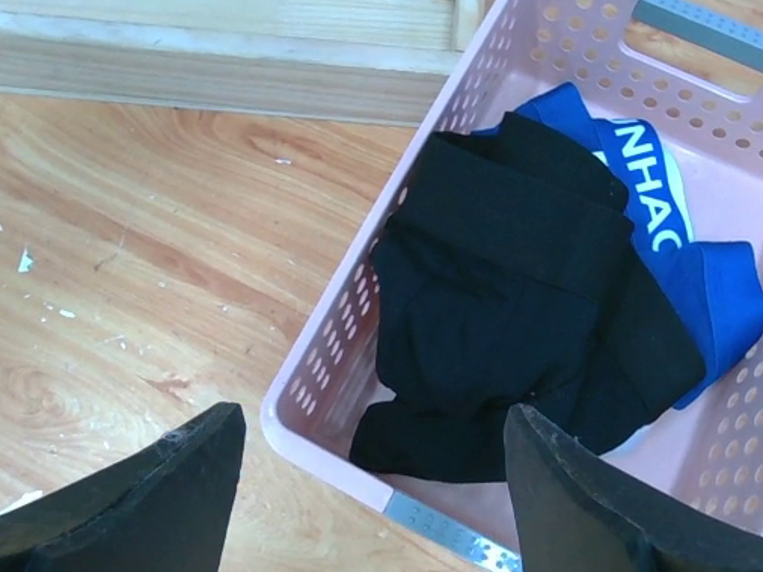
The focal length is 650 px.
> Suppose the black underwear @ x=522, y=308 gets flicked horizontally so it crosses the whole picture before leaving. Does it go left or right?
left
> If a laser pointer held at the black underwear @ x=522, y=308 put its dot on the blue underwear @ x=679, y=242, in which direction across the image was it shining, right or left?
right
